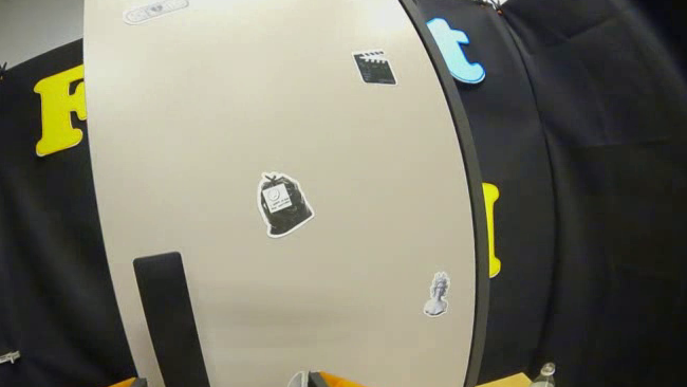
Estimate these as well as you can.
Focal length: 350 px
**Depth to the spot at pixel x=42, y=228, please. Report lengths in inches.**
Approximately 24.7 in.

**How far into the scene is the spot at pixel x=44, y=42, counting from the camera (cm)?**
Approximately 67.5 cm.

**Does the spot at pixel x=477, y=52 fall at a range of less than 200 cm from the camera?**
Yep.

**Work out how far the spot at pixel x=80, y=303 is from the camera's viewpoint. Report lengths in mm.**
Approximately 635 mm.

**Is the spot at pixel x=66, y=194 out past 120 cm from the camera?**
Nope.

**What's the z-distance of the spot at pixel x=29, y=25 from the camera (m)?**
Approximately 0.673 m.

